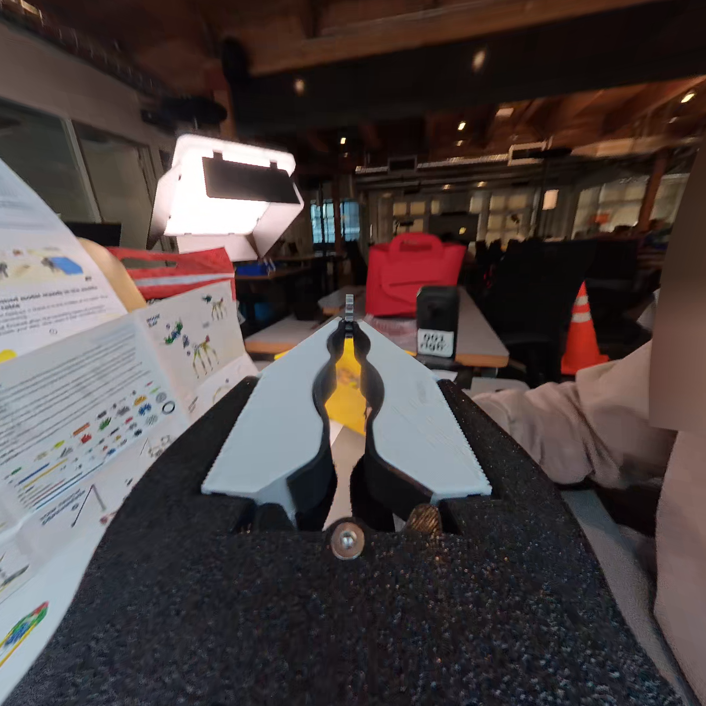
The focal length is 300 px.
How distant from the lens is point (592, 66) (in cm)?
283.9

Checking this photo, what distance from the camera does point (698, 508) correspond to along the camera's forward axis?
0.275 m

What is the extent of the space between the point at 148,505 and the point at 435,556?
5.7cm

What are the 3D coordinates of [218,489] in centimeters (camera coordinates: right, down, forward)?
(-2.9, 3.0, 6.4)

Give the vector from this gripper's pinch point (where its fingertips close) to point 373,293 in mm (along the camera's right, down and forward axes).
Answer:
(76, -208, 951)

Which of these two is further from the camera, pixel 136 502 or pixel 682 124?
pixel 682 124

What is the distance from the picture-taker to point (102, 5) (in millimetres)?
2980

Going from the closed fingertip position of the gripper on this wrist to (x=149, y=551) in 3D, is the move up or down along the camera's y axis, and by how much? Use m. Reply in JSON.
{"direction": "down", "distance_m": 0.051}

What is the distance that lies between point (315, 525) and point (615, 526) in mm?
374

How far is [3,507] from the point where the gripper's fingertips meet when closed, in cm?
35.2

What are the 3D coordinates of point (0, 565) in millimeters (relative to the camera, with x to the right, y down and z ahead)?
(-319, 192, 268)

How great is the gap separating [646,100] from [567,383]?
648.3cm

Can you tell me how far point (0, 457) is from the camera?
0.249 m

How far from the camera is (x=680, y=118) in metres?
4.477

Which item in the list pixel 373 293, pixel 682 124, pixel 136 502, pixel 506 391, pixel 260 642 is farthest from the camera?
pixel 682 124

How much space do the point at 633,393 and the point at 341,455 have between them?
0.411 meters

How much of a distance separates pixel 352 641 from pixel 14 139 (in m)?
4.903

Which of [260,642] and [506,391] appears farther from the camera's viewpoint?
[506,391]

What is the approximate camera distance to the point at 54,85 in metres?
3.006

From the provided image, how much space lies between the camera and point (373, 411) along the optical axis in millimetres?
106

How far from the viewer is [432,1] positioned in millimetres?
2820

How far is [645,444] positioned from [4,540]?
0.683m

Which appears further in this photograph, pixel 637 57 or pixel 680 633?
pixel 637 57

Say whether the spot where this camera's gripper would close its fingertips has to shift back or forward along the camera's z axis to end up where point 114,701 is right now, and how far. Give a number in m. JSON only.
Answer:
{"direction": "back", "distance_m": 0.116}

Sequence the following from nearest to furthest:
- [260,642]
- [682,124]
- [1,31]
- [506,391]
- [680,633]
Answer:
[260,642], [680,633], [506,391], [1,31], [682,124]

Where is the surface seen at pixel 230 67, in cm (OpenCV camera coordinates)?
(-136.5, -316.5, 328.7)

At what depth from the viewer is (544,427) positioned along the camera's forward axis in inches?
16.37
